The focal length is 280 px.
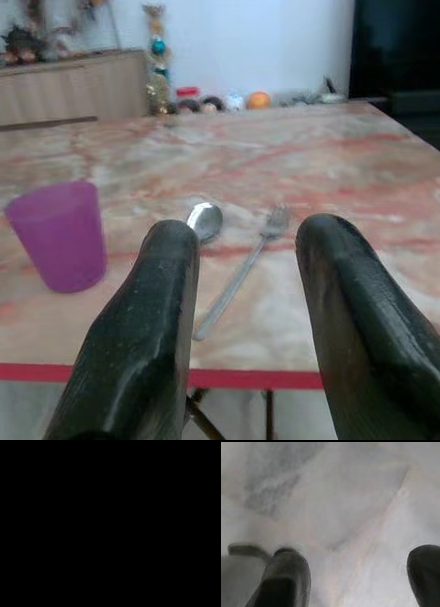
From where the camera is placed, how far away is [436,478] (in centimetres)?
63.3

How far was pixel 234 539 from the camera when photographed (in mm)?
623

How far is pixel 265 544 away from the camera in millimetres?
623

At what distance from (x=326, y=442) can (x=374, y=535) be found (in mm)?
230

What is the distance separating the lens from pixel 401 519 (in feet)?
2.062

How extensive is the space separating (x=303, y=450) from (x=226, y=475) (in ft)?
0.586

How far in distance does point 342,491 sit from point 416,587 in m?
0.545

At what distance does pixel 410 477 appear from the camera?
2.075 ft

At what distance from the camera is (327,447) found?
25.03 inches

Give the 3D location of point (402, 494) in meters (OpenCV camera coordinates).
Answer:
(0.158, -0.064, 0.631)

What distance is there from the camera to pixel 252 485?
24.85 inches

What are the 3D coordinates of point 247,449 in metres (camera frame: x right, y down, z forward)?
(-0.183, -0.164, 0.636)

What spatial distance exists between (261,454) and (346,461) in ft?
0.613

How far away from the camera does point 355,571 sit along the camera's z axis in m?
0.622

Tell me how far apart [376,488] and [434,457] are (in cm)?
14.6

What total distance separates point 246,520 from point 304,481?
15.5cm

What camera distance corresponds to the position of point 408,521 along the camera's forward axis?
2.061 ft

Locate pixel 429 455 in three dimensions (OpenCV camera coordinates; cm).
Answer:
(21.9, -15.0, 63.4)
